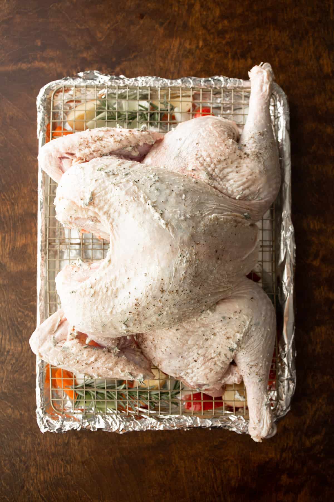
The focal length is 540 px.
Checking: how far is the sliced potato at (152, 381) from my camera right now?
About 740 mm.
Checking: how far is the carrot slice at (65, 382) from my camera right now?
About 744 mm.
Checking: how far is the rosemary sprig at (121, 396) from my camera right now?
About 740 mm.
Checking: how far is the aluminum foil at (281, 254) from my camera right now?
About 729 mm.
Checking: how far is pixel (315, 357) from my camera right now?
About 765 mm.
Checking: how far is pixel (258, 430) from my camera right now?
About 671 mm.
